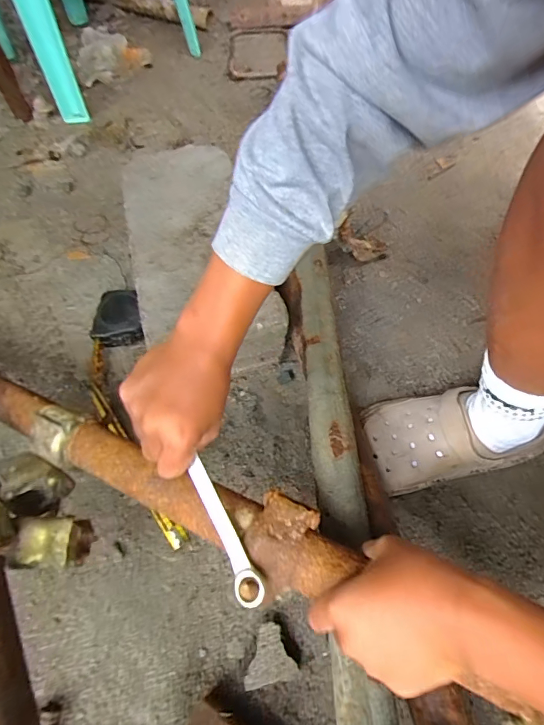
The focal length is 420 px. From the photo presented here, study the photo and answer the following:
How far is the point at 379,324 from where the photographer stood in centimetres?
65.7

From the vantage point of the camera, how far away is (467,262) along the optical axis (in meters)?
0.71

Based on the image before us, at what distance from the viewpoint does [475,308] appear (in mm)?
665

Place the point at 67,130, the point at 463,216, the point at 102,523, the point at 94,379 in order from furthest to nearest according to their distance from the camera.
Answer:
the point at 67,130 > the point at 463,216 > the point at 94,379 > the point at 102,523

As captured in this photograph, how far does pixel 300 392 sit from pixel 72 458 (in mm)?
308

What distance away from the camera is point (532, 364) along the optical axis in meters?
0.33

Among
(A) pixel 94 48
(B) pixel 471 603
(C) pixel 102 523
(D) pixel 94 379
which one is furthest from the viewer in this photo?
(A) pixel 94 48

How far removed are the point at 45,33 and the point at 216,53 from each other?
43.9 cm

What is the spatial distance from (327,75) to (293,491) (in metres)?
0.45

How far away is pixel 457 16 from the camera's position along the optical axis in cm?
19.6

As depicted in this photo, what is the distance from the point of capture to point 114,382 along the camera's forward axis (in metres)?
0.63

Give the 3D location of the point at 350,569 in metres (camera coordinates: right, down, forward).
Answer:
(0.061, 0.160, 0.322)

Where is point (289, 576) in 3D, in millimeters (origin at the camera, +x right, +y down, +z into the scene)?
(14, 171, 334)

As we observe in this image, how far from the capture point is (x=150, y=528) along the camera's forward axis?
1.722 ft

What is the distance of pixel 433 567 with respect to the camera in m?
0.28

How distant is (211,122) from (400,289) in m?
0.62

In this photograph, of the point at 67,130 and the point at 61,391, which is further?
the point at 67,130

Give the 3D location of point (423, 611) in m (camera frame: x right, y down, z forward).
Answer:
(0.096, 0.158, 0.264)

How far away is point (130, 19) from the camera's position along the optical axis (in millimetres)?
1219

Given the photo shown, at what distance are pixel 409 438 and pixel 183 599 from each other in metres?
0.33

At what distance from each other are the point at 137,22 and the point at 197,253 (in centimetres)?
108.4

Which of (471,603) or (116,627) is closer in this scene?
(471,603)

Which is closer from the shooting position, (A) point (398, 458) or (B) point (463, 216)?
(A) point (398, 458)
